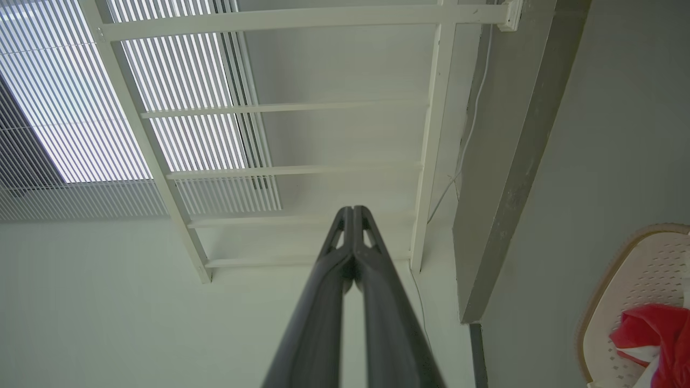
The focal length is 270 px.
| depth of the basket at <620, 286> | 34 centimeters. |
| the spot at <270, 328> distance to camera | 102 centimeters. |
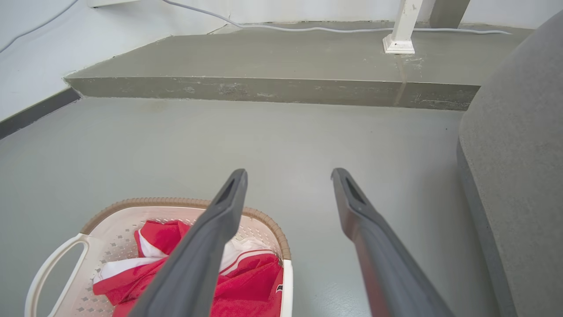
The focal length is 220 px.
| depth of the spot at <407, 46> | 56 centimeters. |
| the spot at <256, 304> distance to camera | 26 centimeters. |
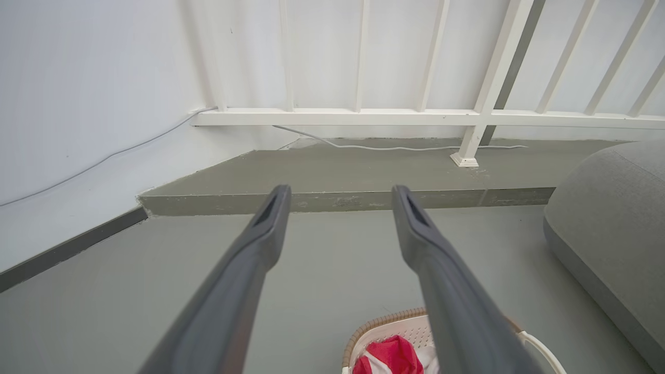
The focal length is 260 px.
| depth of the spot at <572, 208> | 53 centimeters. |
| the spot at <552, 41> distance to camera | 82 centimeters. |
